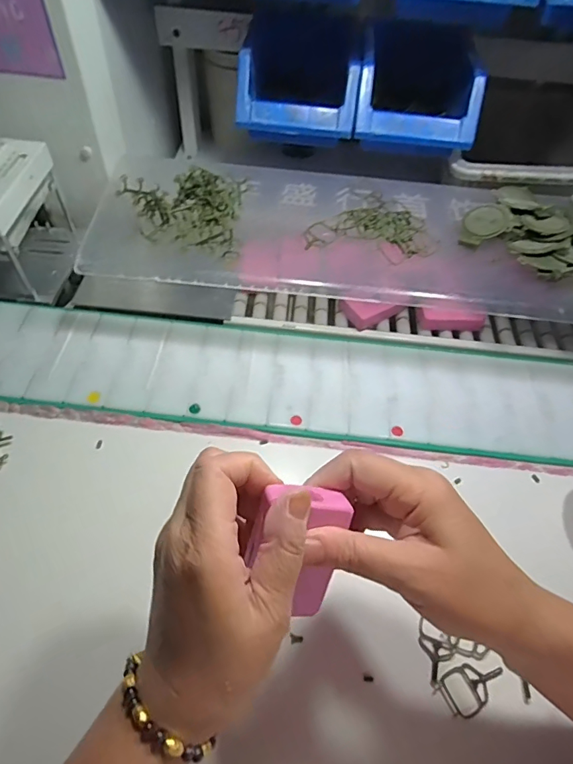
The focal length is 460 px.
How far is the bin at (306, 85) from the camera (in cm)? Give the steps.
Opposite edges: (301, 7), (301, 145)
Real size ≈ 15.7 cm
Apparent size = 145 − 7 = 138 px
Depth = focal length × real size ÷ apparent size = 460 × 15.7 ÷ 138 = 52.3 cm
